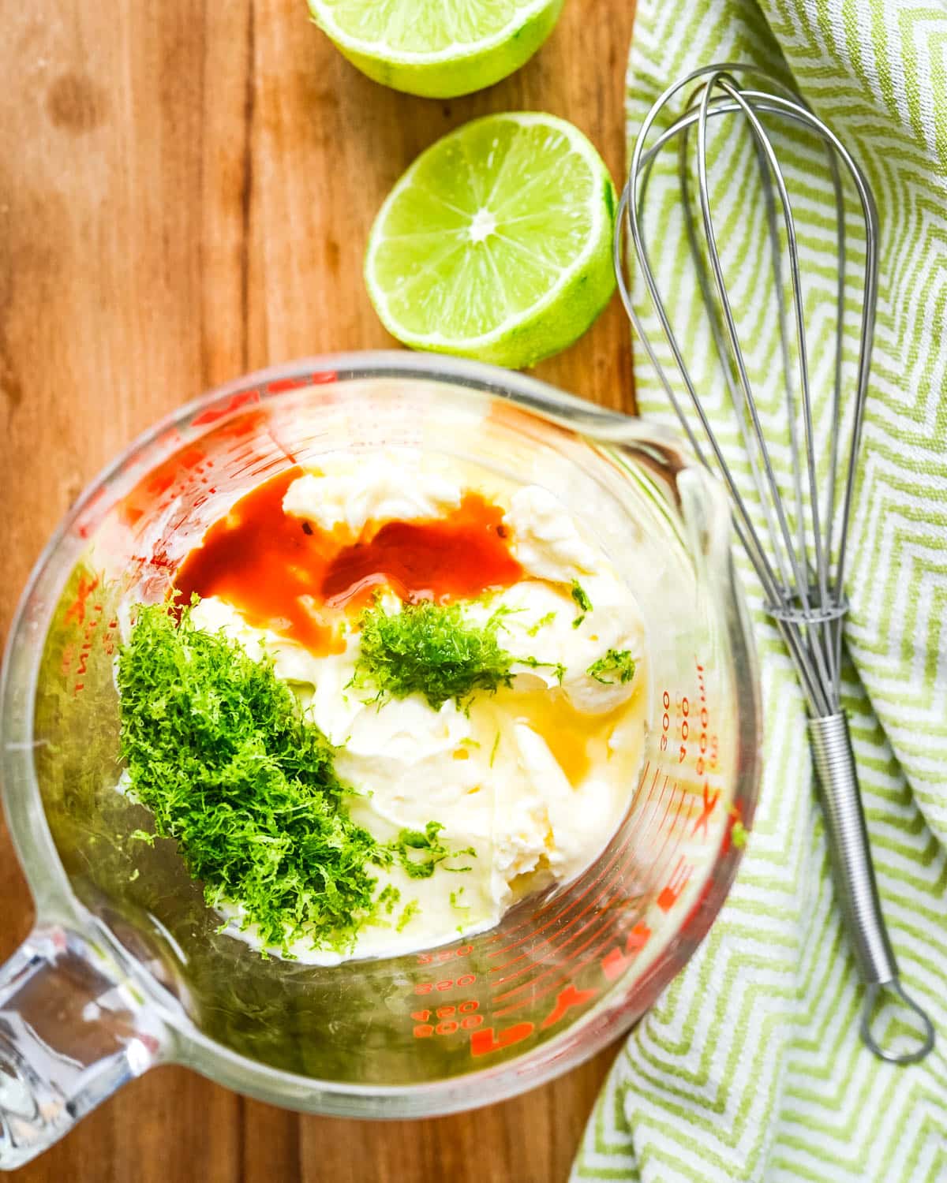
Which object has the greater depth, the grated lime zest pile at (250, 787) or the whisk handle at (859, 878)? Answer: the whisk handle
Compare the metal whisk with the white creamy mixture: which one is closer to the camera? Answer: the white creamy mixture
From the camera, how far is the cut lime half at (495, 243), in millimeters? Answer: 324 mm
Distance of point (791, 889) from the lens, in millimeters? Answer: 314 mm
What's the depth to point (543, 821), in millimeters? Answer: 276 mm
So how far is the cut lime half at (495, 243) from the grated lime zest pile at (250, 787), in millimeters? Answer: 122 mm
